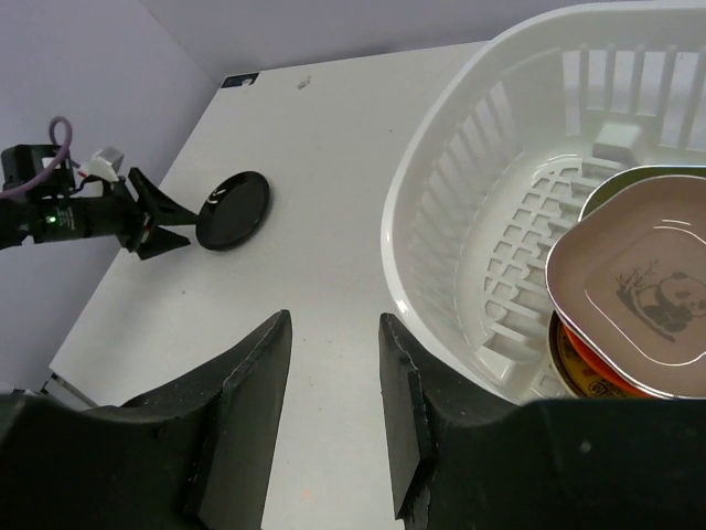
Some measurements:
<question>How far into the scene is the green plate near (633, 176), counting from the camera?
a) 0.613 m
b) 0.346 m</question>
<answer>b</answer>
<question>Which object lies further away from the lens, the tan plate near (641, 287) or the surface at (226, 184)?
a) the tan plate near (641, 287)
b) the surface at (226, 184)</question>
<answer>b</answer>
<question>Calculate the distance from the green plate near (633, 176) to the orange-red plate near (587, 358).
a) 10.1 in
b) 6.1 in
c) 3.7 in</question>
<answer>b</answer>
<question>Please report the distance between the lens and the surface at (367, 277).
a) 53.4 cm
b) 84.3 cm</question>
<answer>a</answer>
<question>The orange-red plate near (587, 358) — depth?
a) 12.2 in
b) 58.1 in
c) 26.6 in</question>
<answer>a</answer>
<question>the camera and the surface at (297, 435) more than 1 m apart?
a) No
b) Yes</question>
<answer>a</answer>
